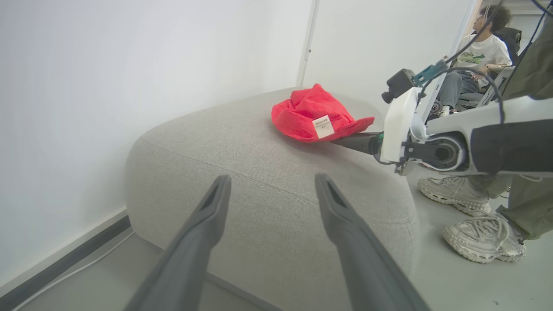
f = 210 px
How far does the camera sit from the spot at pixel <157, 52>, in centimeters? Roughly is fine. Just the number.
54
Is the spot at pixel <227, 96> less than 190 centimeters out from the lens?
yes
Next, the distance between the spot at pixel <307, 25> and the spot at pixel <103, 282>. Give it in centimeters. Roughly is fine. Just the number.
176
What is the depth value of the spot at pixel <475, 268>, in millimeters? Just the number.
634
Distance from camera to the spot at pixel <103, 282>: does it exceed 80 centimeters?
no
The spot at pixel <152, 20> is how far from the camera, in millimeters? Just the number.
493
